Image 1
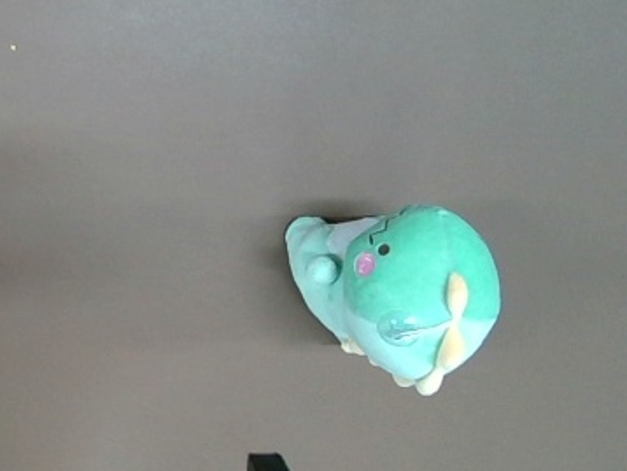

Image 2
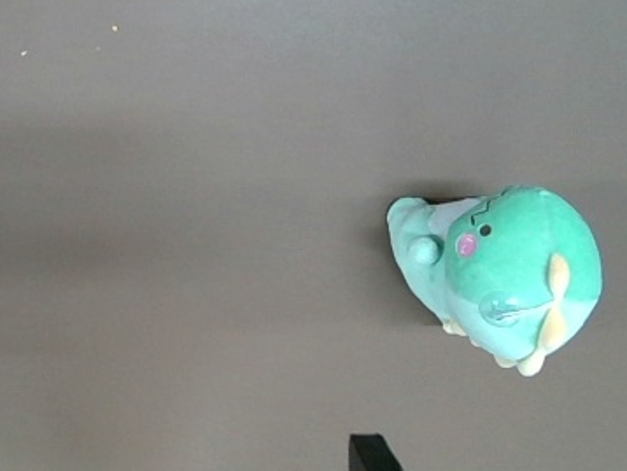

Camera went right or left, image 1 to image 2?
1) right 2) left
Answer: 2
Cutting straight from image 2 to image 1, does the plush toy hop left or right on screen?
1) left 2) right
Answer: 1
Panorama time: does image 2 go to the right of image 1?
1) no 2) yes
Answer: 1
